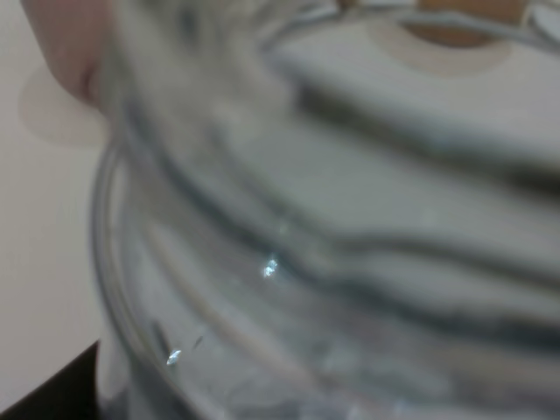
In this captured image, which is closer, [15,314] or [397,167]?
[15,314]

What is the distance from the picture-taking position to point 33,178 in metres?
0.21

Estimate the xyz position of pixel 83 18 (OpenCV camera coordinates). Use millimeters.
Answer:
(-79, -75, 209)

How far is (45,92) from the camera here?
0.806ft

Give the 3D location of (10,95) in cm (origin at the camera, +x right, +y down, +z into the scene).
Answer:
(-12.5, -5.3, 24.3)

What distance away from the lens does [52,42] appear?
21.5 cm

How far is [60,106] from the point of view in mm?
240

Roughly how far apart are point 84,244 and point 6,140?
6.8cm

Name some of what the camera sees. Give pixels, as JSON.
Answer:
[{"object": "small clear plastic bottle", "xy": [332, 263]}]

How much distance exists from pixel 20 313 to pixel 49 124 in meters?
0.09

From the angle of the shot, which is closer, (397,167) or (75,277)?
(75,277)

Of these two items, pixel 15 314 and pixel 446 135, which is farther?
pixel 446 135

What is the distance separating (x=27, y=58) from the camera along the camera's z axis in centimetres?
26.0

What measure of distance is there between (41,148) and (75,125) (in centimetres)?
1.8

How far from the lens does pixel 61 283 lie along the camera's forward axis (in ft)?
0.61

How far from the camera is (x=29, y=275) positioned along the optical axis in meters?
0.19

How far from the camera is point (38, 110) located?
0.781 feet

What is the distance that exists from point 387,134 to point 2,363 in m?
0.19
